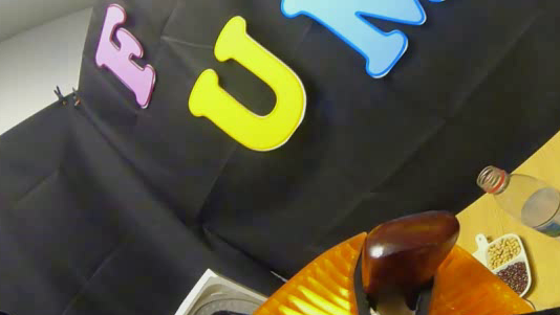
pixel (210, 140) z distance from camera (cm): 98.9
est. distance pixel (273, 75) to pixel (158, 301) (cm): 113.2
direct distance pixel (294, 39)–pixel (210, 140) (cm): 42.8
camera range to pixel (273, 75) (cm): 80.5
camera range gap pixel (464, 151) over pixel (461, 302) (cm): 59.0
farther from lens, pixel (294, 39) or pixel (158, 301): pixel (158, 301)
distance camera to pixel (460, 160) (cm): 68.9
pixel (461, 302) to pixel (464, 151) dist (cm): 69.0
